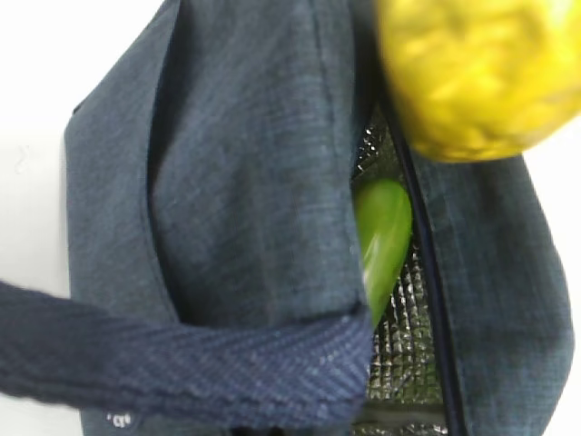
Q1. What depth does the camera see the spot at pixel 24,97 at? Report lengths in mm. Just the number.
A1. 255

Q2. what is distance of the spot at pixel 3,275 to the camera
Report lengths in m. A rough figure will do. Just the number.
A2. 0.23

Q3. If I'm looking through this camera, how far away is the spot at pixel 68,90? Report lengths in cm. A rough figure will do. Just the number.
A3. 27

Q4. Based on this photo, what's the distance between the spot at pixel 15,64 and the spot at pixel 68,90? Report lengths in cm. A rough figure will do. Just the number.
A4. 3

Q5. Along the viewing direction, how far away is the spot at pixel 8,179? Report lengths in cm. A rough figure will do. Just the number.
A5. 24

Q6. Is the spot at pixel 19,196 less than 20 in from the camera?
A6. Yes

